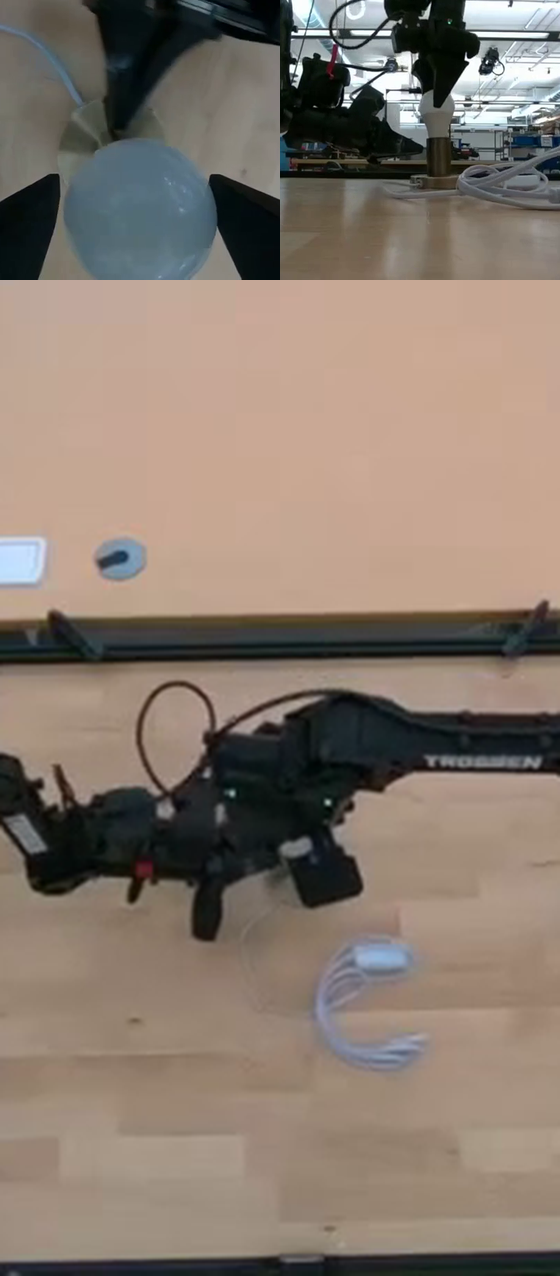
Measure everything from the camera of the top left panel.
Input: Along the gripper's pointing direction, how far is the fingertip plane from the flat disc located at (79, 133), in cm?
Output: 11 centimetres
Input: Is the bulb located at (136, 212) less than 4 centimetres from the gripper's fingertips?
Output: yes
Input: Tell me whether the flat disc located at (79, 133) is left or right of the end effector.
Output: left
